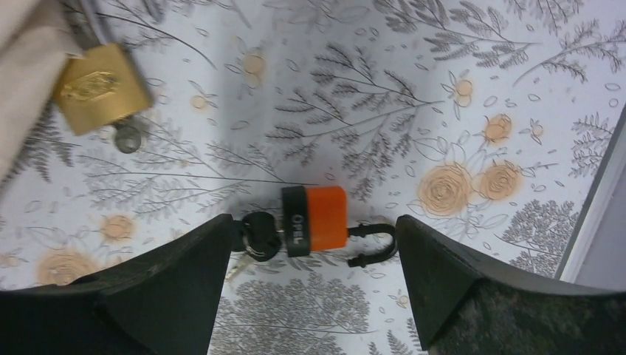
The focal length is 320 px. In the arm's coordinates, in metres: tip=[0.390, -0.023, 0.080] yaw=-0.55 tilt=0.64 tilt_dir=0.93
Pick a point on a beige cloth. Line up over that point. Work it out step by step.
Beige cloth: pixel (38, 44)
Going straight down, the gripper lands at: (309, 186)
Error right in the image: about -0.141 m
Error up in the image: about 0.085 m
Image right, in the arm's axes = (cos(yaw), sin(yaw)) = (cos(-0.55), sin(-0.55)) = (0.853, -0.523)
Image up, in the arm's axes = (-sin(yaw), cos(yaw)) = (0.523, 0.853)
Move = error right * image right + error up * image up = -0.141 * (0.853, -0.523) + 0.085 * (0.523, 0.853) = (-0.076, 0.146) m
Goal = tip + move = (0.390, -0.023) + (-0.076, 0.146) = (0.314, 0.123) m
Length of the move = sqrt((-0.076)^2 + 0.146^2) = 0.165 m
Lined up before the move (within 0.02 m)? 0.165 >= 0.02, so no
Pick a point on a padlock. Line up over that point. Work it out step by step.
Padlock: pixel (100, 94)
Going straight down, the gripper lands at: (309, 186)
Error right in the image: about -0.120 m
Error up in the image: about 0.059 m
Image right, in the arm's axes = (cos(yaw), sin(yaw)) = (cos(-0.55), sin(-0.55)) = (0.853, -0.523)
Image up, in the arm's axes = (-sin(yaw), cos(yaw)) = (0.523, 0.853)
Move = error right * image right + error up * image up = -0.120 * (0.853, -0.523) + 0.059 * (0.523, 0.853) = (-0.072, 0.113) m
Goal = tip + move = (0.390, -0.023) + (-0.072, 0.113) = (0.318, 0.090) m
Length of the move = sqrt((-0.072)^2 + 0.113^2) = 0.134 m
Lined up before the move (within 0.02 m)? 0.134 >= 0.02, so no
